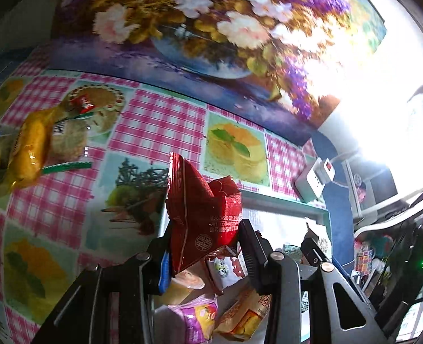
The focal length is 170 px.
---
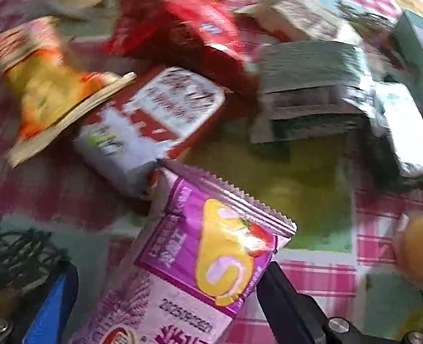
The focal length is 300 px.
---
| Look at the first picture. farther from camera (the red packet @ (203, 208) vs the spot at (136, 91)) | the spot at (136, 91) |
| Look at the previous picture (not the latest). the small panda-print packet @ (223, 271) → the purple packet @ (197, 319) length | 2.3 inches |
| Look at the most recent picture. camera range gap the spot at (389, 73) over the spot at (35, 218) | 3.2 inches |
